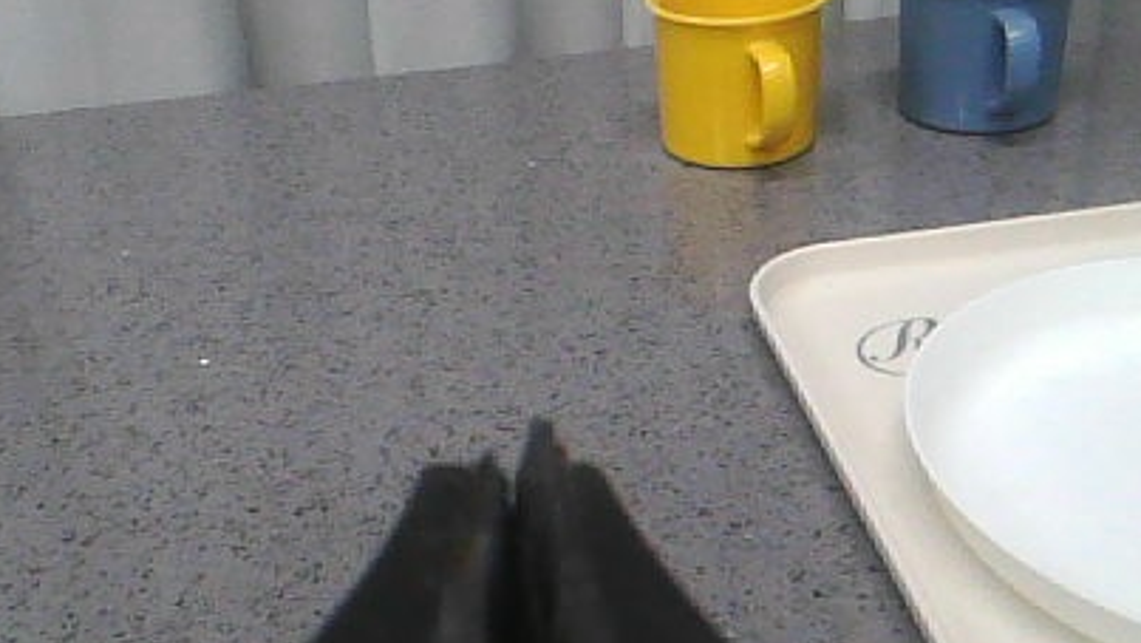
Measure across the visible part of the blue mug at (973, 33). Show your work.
Actual size: about 6.6 cm
Edge pixels: (901, 33), (1065, 33)
Size in pixels = 1065 - 901 = 164 px
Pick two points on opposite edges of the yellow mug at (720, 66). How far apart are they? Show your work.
Actual size: about 6.6 cm
Edge pixels: (658, 66), (819, 66)
Size in pixels = 819 - 658 = 161 px
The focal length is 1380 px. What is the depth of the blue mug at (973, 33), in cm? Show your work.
Depth = focal length * actual size / size in pixels = 1380 * 6.6 / 164 = 55.5 cm
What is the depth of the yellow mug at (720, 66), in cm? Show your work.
Depth = focal length * actual size / size in pixels = 1380 * 6.6 / 161 = 56.6 cm
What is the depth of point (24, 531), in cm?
39.9
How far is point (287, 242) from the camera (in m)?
0.559
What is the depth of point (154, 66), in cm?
71.8
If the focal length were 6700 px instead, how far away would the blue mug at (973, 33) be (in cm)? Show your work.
Depth = focal length * actual size / size in pixels = 6700 * 6.6 / 164 = 269.6 cm
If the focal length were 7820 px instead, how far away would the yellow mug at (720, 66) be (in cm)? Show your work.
Depth = focal length * actual size / size in pixels = 7820 * 6.6 / 161 = 320.6 cm
